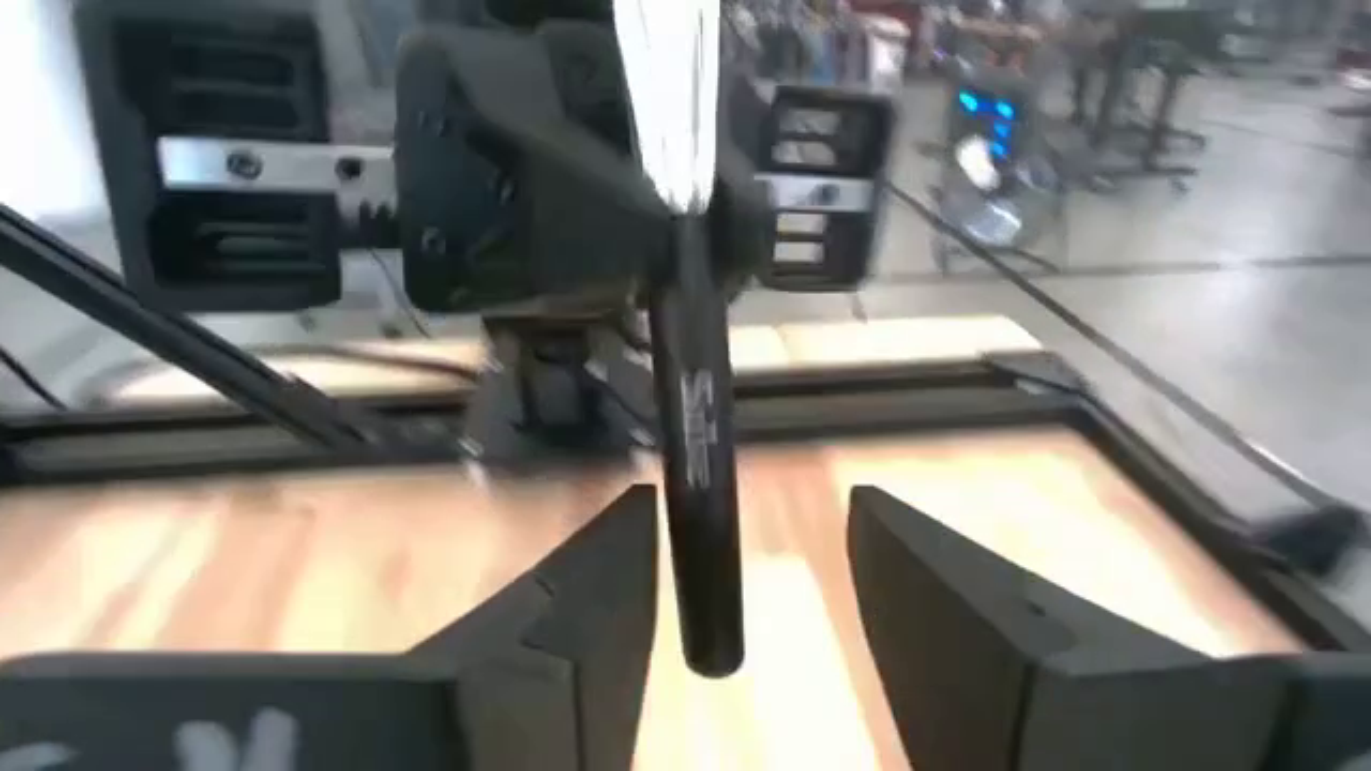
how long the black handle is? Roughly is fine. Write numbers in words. Seven centimetres
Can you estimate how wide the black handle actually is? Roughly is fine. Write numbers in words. One centimetre
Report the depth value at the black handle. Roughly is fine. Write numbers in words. Ten centimetres
